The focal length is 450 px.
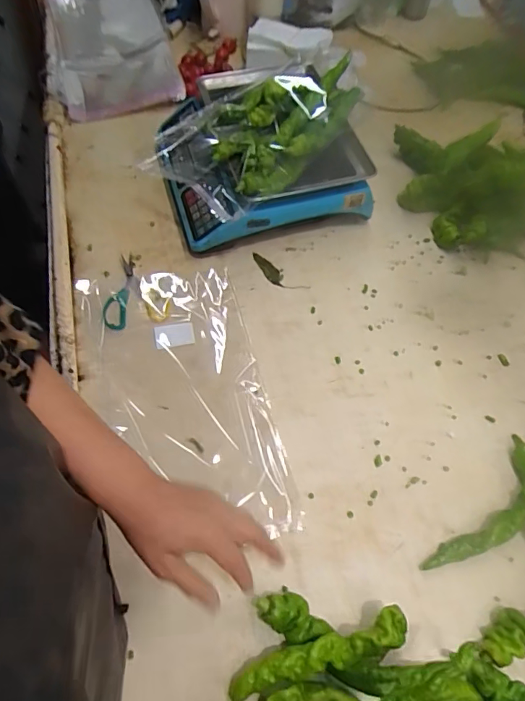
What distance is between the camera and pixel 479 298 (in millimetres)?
803

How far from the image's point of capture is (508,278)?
0.811m

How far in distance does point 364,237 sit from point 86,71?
0.797 meters

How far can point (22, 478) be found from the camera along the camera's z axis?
279mm

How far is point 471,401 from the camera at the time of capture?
26.87 inches

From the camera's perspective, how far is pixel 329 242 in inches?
32.87

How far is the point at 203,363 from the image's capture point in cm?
69.0

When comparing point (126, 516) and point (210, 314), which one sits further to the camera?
point (210, 314)

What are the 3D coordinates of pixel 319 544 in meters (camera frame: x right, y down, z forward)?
(0.073, 0.246, 0.575)

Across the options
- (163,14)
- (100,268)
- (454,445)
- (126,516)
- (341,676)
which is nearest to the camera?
(126,516)

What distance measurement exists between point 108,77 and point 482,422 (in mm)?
1108

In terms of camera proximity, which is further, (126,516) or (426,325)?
(426,325)

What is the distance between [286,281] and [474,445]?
1.273 feet

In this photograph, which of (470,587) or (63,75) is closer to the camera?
(470,587)

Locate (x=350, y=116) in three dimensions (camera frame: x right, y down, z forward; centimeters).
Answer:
(15.7, -41.7, 80.7)

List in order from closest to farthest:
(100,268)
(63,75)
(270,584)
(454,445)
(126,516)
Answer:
1. (126,516)
2. (270,584)
3. (454,445)
4. (100,268)
5. (63,75)

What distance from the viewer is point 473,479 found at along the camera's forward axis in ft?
2.047

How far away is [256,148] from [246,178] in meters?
0.046

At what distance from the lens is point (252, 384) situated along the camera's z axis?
0.675 m

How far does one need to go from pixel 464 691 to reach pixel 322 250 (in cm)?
64.9

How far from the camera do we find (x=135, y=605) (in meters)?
0.528

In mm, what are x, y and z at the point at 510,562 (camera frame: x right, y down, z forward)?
(312, 266, 570)

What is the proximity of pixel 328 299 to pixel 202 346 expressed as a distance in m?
0.226
